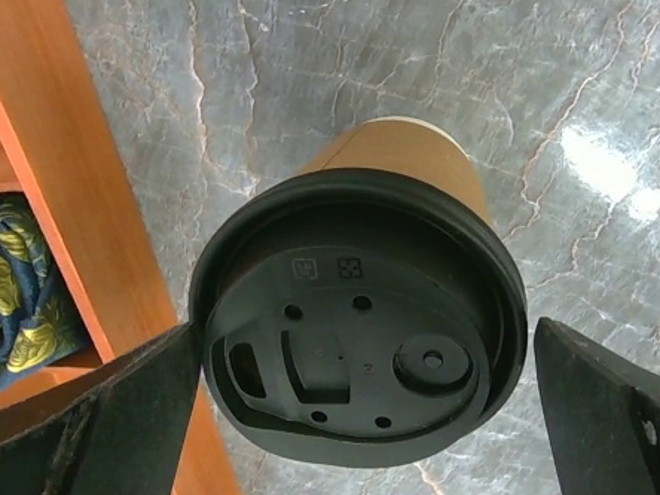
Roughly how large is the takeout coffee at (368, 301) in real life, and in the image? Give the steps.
True span ~ 7.9 cm
Opposite edges: (204, 373), (502, 244)
Span in the image = sqrt((502 - 204)**2 + (373 - 244)**2) = 325 px
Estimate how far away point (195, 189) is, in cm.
24.6
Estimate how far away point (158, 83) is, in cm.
22.4
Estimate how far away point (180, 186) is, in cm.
24.7
